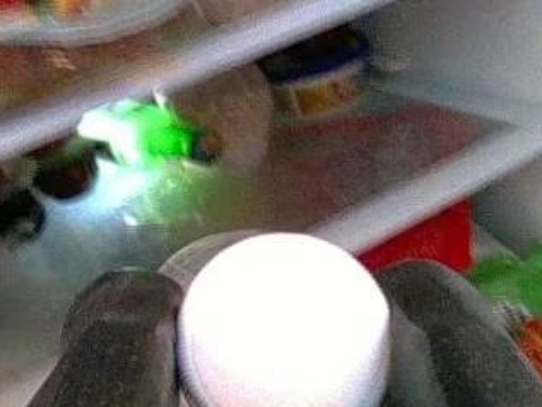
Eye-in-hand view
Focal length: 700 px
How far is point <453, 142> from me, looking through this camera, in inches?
21.9 inches

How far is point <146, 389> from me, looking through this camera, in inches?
2.7 inches

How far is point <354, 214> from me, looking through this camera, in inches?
19.5 inches

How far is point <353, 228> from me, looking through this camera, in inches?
18.8 inches

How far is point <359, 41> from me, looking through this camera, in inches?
27.1 inches

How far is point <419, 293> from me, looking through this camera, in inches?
3.4 inches

